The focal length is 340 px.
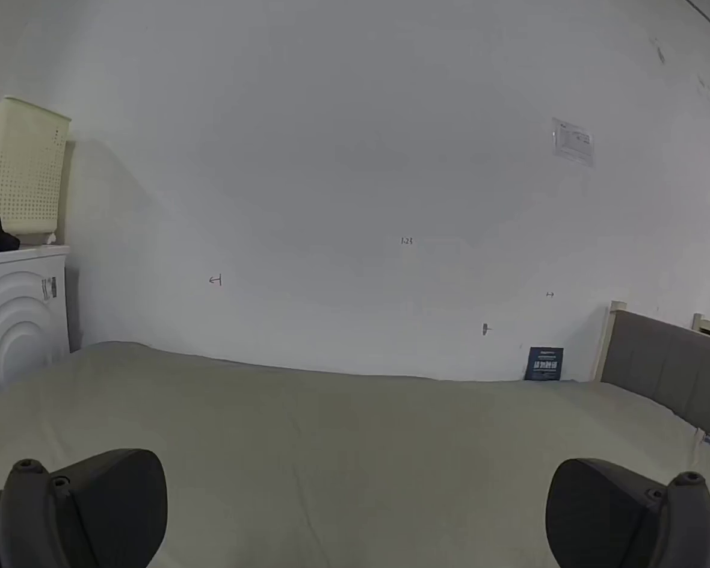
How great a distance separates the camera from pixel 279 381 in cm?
100.0

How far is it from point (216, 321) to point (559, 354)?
4.475 feet

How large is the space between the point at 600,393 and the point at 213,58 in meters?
1.897

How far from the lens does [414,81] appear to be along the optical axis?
108.9 centimetres

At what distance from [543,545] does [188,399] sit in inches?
32.93

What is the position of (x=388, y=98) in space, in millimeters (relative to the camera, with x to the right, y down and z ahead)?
(118, -655, 1094)

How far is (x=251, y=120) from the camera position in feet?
3.523

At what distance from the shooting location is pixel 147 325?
1.135 metres

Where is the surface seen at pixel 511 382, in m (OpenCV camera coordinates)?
(0.595, 0.371, 1.177)

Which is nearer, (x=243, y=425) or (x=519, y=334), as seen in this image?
(x=243, y=425)

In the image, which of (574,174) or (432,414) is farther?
(574,174)

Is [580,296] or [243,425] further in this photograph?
[580,296]

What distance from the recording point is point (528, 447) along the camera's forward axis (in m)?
0.696

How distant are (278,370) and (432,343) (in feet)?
1.814

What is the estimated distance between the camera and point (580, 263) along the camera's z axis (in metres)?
1.212

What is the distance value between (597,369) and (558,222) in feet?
2.172

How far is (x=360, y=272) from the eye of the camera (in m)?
1.161

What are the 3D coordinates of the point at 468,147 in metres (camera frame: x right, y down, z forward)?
(0.407, -0.498, 1.132)

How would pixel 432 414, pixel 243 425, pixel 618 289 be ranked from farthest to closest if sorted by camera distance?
pixel 618 289 > pixel 432 414 > pixel 243 425

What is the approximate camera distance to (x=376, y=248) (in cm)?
115.5

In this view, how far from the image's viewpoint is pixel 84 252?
1.088 m

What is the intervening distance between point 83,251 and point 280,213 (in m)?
0.839

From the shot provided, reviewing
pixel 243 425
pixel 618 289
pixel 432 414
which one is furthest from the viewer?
pixel 618 289
